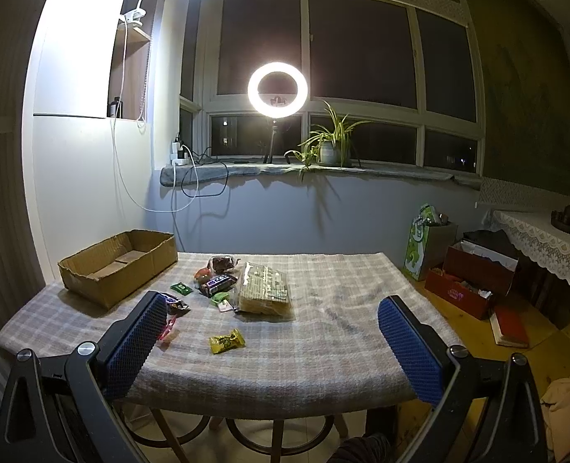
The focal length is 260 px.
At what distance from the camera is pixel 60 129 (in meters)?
0.411

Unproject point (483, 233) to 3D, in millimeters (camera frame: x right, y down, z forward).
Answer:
(989, 21, 986)

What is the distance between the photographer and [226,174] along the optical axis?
3.211ft

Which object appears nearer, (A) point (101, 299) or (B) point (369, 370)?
(B) point (369, 370)

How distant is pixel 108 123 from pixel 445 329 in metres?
0.996

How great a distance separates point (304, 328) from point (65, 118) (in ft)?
2.393

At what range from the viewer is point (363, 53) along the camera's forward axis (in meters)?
1.475

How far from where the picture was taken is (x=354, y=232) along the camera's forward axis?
1.056 metres

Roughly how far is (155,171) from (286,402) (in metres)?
1.008

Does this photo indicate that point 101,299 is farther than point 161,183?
No

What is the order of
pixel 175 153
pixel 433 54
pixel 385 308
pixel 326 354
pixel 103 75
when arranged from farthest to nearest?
1. pixel 433 54
2. pixel 175 153
3. pixel 103 75
4. pixel 326 354
5. pixel 385 308

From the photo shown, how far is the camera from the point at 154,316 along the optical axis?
0.095 m

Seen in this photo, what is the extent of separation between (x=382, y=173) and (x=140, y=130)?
0.992 metres

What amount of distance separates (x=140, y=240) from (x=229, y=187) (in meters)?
0.472

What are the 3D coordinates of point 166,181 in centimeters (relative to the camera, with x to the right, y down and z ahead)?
(-49.1, -20.9, 97.0)

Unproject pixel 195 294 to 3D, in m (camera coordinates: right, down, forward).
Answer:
(-0.169, 0.121, 0.457)

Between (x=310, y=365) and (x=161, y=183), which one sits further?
(x=161, y=183)

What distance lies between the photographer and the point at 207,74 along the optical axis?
1.489 metres

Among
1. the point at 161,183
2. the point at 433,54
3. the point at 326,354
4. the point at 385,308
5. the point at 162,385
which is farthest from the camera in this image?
the point at 433,54

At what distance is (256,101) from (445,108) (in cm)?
156.5

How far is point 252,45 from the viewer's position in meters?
1.452

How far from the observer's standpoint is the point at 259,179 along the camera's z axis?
990 millimetres

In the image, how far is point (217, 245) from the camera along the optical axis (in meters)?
1.070
